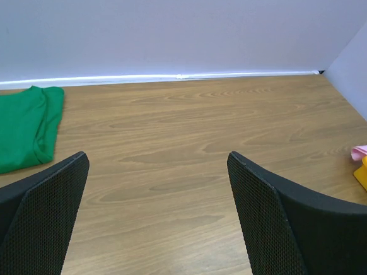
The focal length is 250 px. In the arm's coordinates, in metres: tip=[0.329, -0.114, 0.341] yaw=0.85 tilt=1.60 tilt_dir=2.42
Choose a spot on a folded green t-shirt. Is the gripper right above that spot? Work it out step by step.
Folded green t-shirt: pixel (2, 133)
Spot straight below the gripper: (128, 272)
Offset right in the picture ≈ -0.262 m
Offset up in the picture ≈ 0.217 m
Picture right, in the arm's axes = (cos(yaw), sin(yaw)) = (cos(0.85), sin(0.85)) = (0.660, 0.751)
Picture up, in the arm's axes = (-sin(yaw), cos(yaw)) = (-0.751, 0.660)
Move = offset right × picture right + offset up × picture up = -0.262 × (0.660, 0.751) + 0.217 × (-0.751, 0.660) = (-0.336, -0.054) m
Target = tip + move = (0.329, -0.114) + (-0.336, -0.054) = (-0.007, -0.168) m
Length of the move = √((-0.336)² + (-0.054)²) = 0.340 m
Lined up (within 0.02 m)? 0.340 ≥ 0.02, so no
